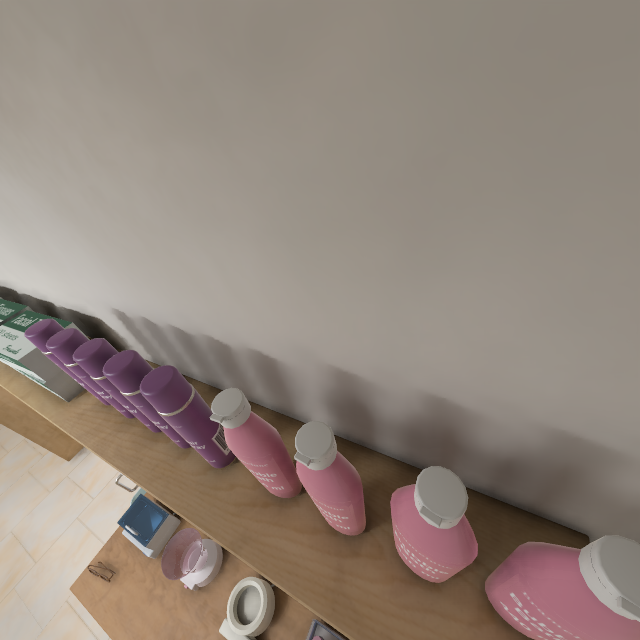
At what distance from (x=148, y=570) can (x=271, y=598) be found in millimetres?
563

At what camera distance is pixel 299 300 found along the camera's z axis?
11.28 inches

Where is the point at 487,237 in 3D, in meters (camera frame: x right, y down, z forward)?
(0.100, -0.049, 0.170)

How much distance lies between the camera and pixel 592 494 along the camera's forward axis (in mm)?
280

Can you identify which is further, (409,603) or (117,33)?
(409,603)

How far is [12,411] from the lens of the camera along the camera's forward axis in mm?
2222

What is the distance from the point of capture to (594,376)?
19.7cm

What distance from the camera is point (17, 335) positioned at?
1.994 feet

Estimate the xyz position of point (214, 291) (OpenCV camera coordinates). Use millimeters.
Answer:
(-129, -35, 348)

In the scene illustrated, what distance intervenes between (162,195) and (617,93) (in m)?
0.318

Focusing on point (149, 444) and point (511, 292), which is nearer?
point (511, 292)

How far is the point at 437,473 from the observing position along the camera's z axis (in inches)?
8.05

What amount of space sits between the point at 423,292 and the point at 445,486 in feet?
0.454

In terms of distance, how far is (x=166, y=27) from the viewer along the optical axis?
173 mm

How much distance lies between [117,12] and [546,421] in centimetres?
43.6

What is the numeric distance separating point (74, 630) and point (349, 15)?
3.027m

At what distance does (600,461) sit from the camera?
0.247 metres

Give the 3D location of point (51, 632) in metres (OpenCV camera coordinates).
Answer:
(-1.665, 1.938, 1.757)

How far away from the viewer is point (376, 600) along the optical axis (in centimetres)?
31.9

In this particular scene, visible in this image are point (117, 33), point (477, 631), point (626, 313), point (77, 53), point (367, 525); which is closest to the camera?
point (626, 313)

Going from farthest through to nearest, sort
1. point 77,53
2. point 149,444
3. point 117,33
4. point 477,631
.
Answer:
point 149,444
point 477,631
point 77,53
point 117,33

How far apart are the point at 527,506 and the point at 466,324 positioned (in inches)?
11.82

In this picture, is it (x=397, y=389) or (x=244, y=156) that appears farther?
(x=397, y=389)
